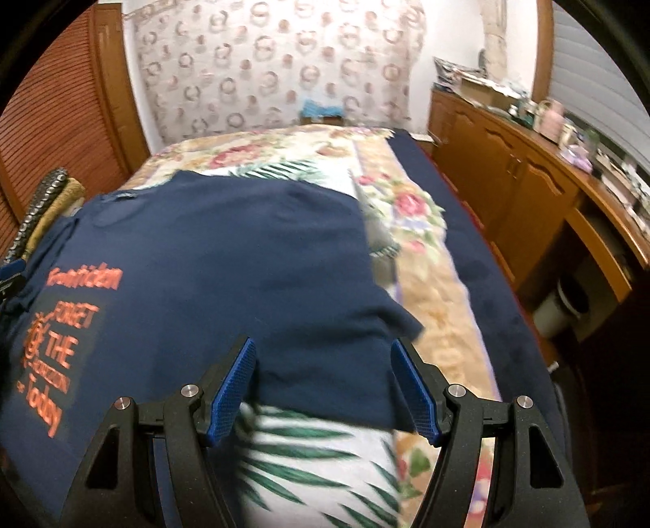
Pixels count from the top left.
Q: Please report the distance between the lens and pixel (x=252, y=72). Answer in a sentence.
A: Looking through the camera, pixel (x=252, y=72) is about 1.33 m away.
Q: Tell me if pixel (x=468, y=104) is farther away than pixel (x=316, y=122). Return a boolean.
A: False
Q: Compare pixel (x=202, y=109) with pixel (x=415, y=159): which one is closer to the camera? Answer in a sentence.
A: Measured from the camera, the closer of pixel (x=202, y=109) and pixel (x=415, y=159) is pixel (x=415, y=159).
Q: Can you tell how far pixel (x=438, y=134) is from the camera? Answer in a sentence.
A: Looking through the camera, pixel (x=438, y=134) is about 1.49 m away.
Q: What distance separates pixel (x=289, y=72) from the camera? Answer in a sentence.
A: The picture puts pixel (x=289, y=72) at a depth of 1.36 m.
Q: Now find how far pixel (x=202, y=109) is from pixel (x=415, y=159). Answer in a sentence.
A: A straight line from pixel (x=415, y=159) to pixel (x=202, y=109) would be 1.67 m long.
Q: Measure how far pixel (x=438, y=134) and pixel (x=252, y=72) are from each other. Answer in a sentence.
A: The Euclidean distance from pixel (x=438, y=134) to pixel (x=252, y=72) measures 1.41 m.
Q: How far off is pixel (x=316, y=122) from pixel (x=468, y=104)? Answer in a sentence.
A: The Euclidean distance from pixel (x=468, y=104) to pixel (x=316, y=122) measures 1.00 m.
